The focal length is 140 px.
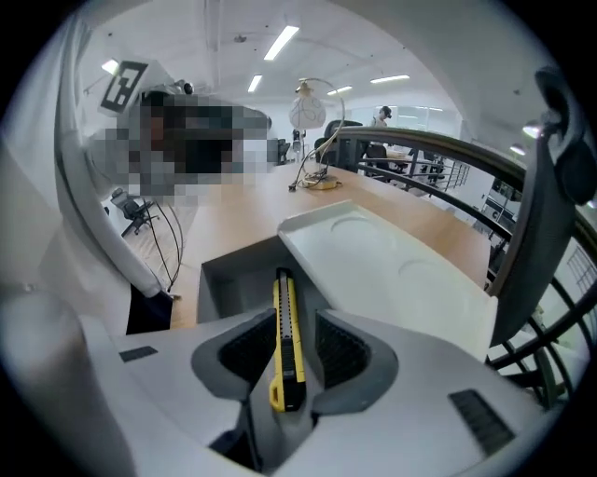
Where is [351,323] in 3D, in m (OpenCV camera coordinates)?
(0.033, 0.051, 0.075)

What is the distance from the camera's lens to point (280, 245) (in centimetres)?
20.2

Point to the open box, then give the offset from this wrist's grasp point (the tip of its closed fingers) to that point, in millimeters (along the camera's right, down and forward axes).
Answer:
[216,280], offset (-114, 9, 84)

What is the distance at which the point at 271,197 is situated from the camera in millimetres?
474

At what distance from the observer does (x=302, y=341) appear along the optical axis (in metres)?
0.142

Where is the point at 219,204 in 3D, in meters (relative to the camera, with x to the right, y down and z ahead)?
(-0.287, -0.132, 0.475)

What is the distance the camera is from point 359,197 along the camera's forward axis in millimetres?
440

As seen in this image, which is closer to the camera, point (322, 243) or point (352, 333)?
point (352, 333)

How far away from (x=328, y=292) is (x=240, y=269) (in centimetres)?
14.0

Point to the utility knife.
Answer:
(284, 318)

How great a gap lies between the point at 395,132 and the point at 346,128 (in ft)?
1.214

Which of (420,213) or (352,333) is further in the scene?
(420,213)

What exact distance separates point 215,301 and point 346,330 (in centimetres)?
16.6

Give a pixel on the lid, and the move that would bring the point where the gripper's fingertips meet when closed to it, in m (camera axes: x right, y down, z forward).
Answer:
[392,265], offset (0.105, -0.026, 0.021)

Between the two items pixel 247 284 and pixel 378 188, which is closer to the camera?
pixel 247 284

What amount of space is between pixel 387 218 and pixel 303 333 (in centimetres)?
34.3

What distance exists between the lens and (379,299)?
4.06 inches

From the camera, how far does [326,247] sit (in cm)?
15.6

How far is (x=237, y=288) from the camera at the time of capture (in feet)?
0.639

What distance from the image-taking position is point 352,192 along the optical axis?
0.483 metres
